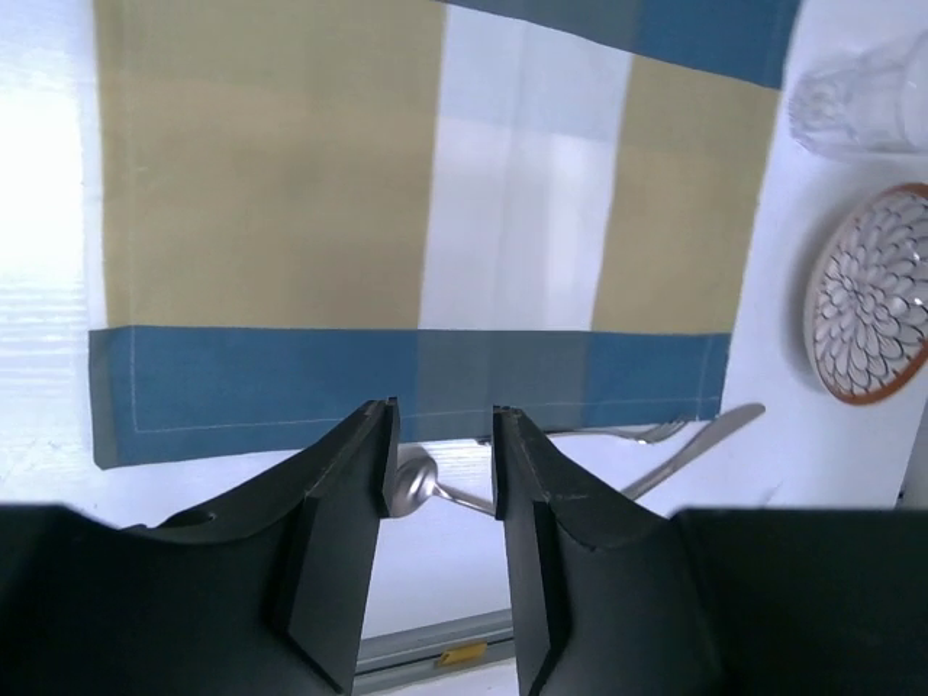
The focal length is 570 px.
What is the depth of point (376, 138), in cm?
33.5
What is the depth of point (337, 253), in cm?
34.3
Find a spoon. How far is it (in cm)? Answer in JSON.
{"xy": [416, 477], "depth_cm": 39.4}
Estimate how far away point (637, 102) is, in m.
0.40
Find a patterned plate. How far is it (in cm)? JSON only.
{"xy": [867, 286], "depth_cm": 53.9}
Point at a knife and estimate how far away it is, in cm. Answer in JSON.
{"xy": [740, 416], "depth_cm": 52.5}
